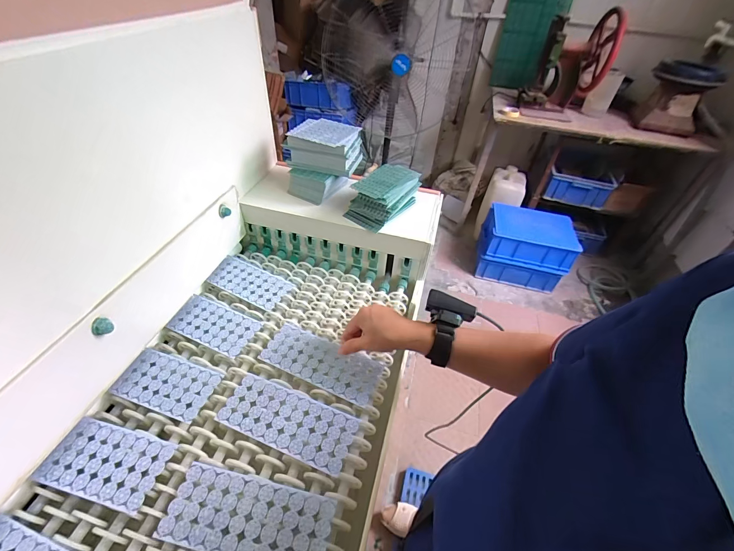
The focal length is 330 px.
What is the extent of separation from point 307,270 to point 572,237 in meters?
1.719

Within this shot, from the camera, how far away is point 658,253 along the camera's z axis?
1870 millimetres

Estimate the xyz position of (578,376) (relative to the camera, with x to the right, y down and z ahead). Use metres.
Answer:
(0.152, 0.072, 0.240)

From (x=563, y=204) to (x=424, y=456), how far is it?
1726 millimetres

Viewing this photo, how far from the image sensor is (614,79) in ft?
5.611

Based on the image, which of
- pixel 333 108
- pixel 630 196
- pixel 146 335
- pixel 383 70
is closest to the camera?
pixel 146 335

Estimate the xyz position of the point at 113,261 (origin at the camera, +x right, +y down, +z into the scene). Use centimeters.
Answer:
(-41.8, -2.3, 55.0)

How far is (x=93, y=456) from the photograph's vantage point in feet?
1.423

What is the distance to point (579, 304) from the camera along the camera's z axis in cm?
194.6

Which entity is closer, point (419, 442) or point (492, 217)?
point (419, 442)

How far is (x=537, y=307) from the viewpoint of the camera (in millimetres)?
1951

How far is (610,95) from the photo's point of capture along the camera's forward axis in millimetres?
1785

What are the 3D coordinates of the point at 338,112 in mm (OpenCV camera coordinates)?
(-229, -1298, 2660)

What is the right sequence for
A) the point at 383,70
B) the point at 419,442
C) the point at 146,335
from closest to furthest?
the point at 146,335 < the point at 419,442 < the point at 383,70

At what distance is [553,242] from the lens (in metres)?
1.850

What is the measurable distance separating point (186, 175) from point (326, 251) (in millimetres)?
299

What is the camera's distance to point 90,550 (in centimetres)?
38.9

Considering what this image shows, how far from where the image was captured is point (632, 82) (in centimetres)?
183.7

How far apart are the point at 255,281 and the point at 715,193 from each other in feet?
7.274

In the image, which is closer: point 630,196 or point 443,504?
point 443,504

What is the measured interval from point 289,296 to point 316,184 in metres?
0.234

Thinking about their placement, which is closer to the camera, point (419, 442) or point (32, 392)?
point (32, 392)

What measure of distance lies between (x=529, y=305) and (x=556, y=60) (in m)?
1.268
